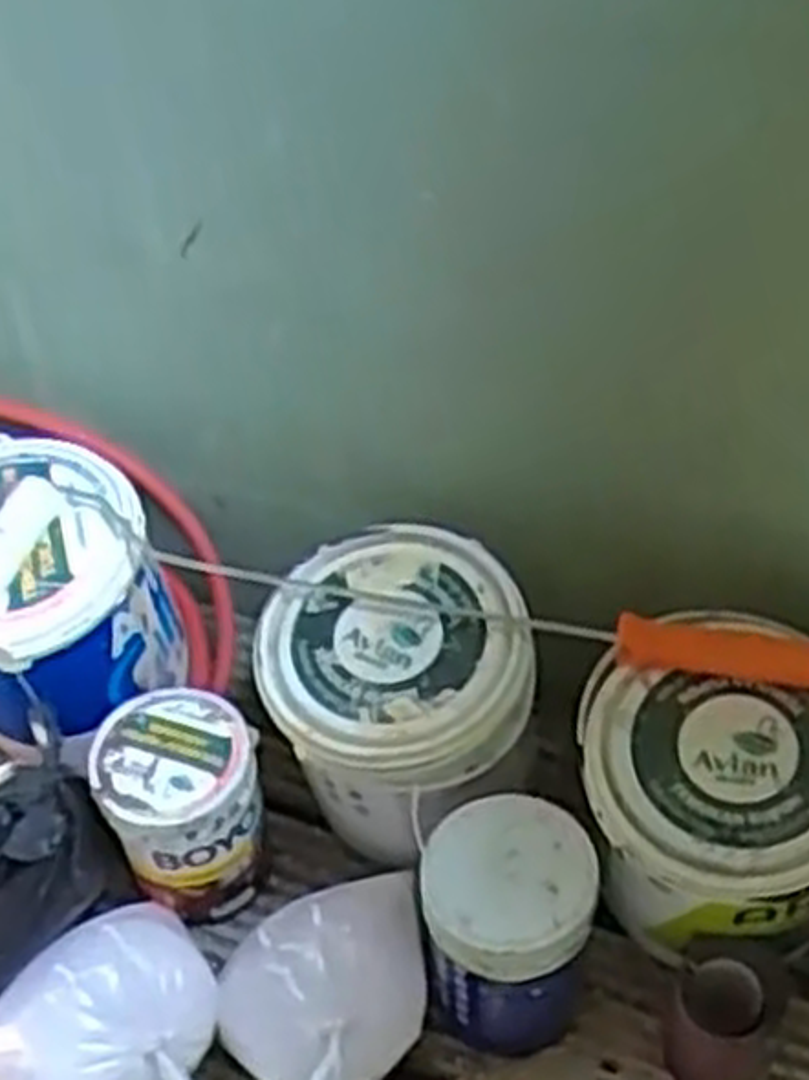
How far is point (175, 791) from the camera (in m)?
0.952
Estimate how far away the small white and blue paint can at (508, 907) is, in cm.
92.3
